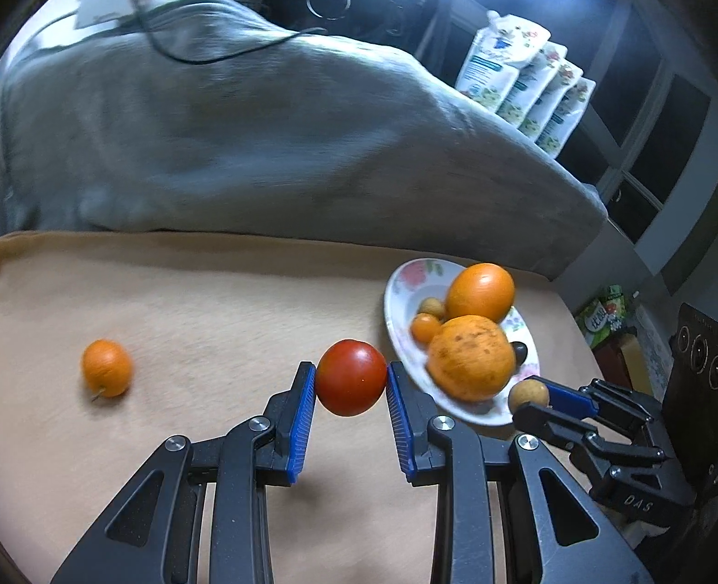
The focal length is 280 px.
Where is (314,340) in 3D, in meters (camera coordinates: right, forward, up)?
(-0.033, 0.210, -0.037)

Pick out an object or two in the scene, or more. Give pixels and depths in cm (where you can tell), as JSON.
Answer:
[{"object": "red tomato", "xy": [352, 377], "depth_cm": 10.6}, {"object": "tan cloth", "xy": [209, 313], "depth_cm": 19.0}, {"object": "small orange fruit", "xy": [426, 327], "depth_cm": 23.5}, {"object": "grey blanket", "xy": [264, 143], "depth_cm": 17.5}, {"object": "flowered plate", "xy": [405, 285], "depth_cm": 25.7}, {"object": "loose orange", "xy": [105, 368]}]

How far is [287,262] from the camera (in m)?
0.246

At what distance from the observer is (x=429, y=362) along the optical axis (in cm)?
20.8

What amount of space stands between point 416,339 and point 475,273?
8.4 centimetres

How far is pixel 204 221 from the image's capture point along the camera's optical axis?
0.656ft

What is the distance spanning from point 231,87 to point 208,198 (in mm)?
83

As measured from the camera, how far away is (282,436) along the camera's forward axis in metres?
0.072

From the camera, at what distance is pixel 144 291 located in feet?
0.581

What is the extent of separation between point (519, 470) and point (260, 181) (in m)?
0.215

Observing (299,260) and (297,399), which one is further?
(299,260)

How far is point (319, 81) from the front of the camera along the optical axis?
0.519 ft

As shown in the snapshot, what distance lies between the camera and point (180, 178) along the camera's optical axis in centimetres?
16.4

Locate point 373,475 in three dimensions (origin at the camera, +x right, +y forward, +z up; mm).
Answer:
(10, 157, -119)

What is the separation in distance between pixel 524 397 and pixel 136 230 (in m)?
0.311

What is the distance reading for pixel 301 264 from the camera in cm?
25.1

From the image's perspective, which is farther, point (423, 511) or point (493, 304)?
point (493, 304)

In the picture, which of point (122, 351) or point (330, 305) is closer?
point (122, 351)
